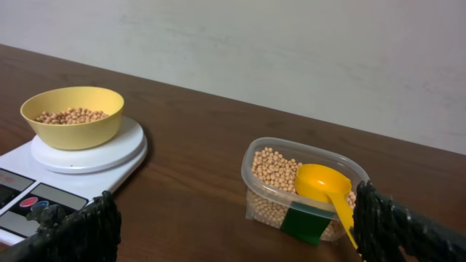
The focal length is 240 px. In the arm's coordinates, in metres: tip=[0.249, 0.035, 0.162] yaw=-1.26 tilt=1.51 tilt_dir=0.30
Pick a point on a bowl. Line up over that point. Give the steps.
Bowl: pixel (73, 116)
Spot straight below the gripper: below the image
Error right in the image ≈ -0.225 m
Error up in the image ≈ 0.252 m
Image right, in the arm's axes = (cos(yaw), sin(yaw)) = (cos(-1.26), sin(-1.26)) = (0.306, -0.952)
Image up, in the arm's axes = (-sin(yaw), cos(yaw)) = (0.952, 0.306)
Move = error right · image right + error up · image up = -0.225 · (0.306, -0.952) + 0.252 · (0.952, 0.306) = (0.171, 0.291) m
Goal = tip + move = (0.249, 0.035) + (0.171, 0.291) = (0.420, 0.326) m
Length of the move = √(0.171² + 0.291²) = 0.338 m
Lined up already (within 0.02 m)? 0.338 ≥ 0.02, so no
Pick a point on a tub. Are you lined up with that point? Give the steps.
Tub: pixel (306, 223)
Spot straight below the gripper: below the image
Error right in the image ≈ 0.107 m
Error up in the image ≈ 0.119 m
Image right, in the arm's axes = (cos(yaw), sin(yaw)) = (cos(-1.26), sin(-1.26)) = (0.306, -0.952)
Image up, in the arm's axes = (-sin(yaw), cos(yaw)) = (0.952, 0.306)
Move = error right · image right + error up · image up = 0.107 · (0.306, -0.952) + 0.119 · (0.952, 0.306) = (0.146, -0.065) m
Goal = tip + move = (0.249, 0.035) + (0.146, -0.065) = (0.395, -0.030) m
Length of the move = √(0.146² + (-0.065)²) = 0.160 m
Lined up (within 0.02 m)? 0.160 ≥ 0.02, so no
